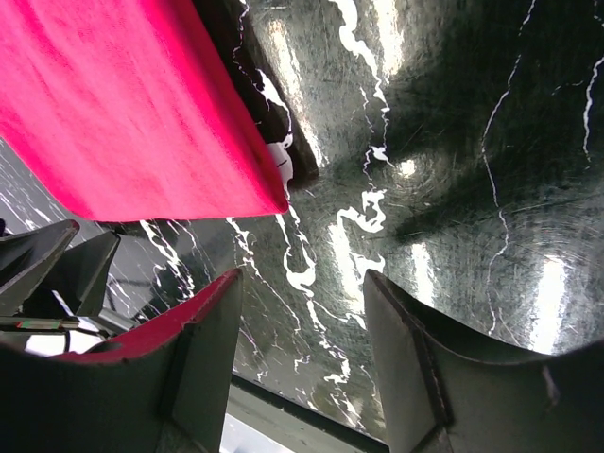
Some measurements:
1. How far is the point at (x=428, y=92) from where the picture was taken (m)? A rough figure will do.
0.10 metres.
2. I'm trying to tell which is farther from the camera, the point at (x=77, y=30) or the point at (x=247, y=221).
The point at (x=247, y=221).
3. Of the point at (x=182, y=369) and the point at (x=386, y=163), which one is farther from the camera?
The point at (x=386, y=163).
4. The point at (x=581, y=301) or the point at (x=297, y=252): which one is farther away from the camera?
The point at (x=297, y=252).
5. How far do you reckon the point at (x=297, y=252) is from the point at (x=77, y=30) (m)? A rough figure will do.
0.13 metres.
